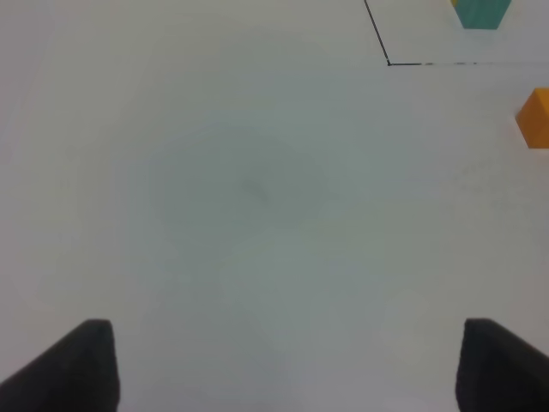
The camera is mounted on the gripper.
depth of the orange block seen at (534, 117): 48.1 centimeters
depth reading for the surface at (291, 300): 37.7 centimeters
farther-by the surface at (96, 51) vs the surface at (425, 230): 8.4 centimeters
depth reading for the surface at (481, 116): 50.6 centimeters
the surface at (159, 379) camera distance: 33.7 centimeters
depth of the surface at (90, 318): 35.6 centimeters
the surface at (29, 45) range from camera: 50.5 centimeters
